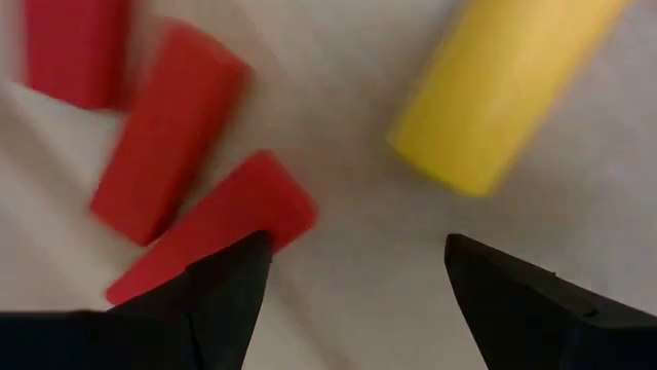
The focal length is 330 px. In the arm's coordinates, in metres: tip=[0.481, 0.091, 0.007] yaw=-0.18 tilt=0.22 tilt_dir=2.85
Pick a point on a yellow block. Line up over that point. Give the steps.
Yellow block: at (503, 83)
Going straight down, the gripper lands at: (365, 230)
Error right in the picture ~ 0.031 m
Error up in the picture ~ 0.051 m
Picture right, in the arm's axes = (cos(yaw), sin(yaw)) = (cos(-0.18), sin(-0.18)) = (0.984, -0.179)
Picture up, in the arm's axes = (-sin(yaw), cos(yaw)) = (0.179, 0.984)
Move = error right * picture right + error up * picture up = 0.031 * (0.984, -0.179) + 0.051 * (0.179, 0.984) = (0.040, 0.045) m
New position = tip + move = (0.481, 0.091) + (0.040, 0.045) = (0.521, 0.136) m
Length of the move = sqrt(0.040**2 + 0.045**2) = 0.060 m
Lined up before the move (within 0.02 m)? 0.060 >= 0.02, so no
